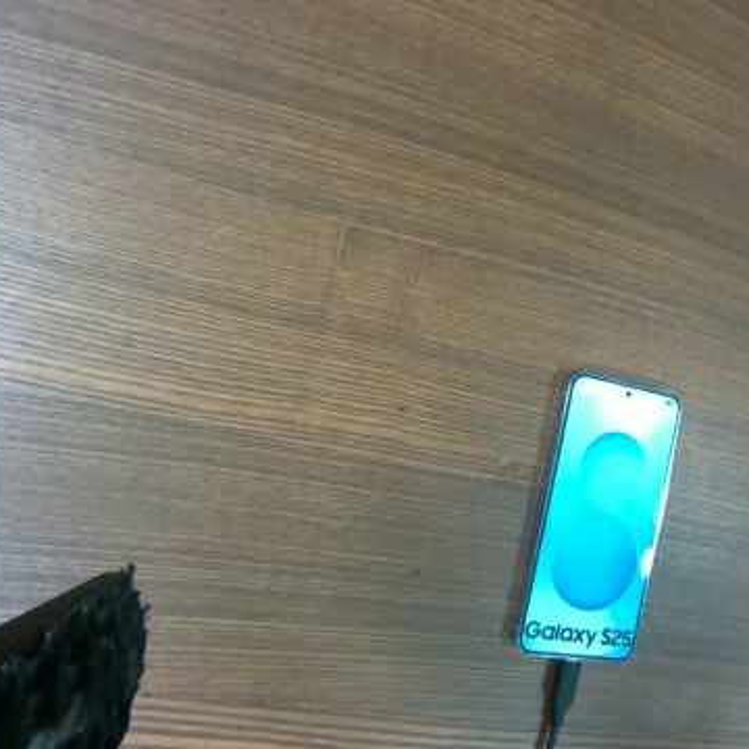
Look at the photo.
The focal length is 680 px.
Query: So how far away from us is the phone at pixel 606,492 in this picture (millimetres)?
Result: I'd estimate 355 mm.
